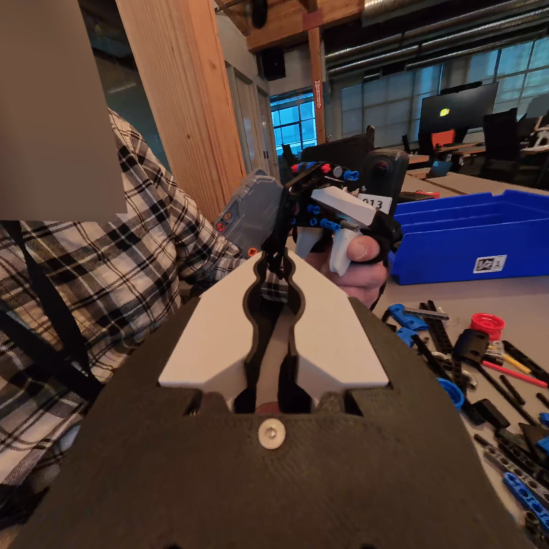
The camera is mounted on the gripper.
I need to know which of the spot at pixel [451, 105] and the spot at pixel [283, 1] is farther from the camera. The spot at pixel [451, 105].
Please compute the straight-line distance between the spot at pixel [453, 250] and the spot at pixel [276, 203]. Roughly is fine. 0.4 m.
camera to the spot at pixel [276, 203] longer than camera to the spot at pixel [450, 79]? No.
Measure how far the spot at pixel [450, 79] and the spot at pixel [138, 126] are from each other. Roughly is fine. 6.4 m.
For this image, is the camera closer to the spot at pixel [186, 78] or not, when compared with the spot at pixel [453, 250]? No.
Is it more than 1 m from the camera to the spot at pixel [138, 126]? Yes.
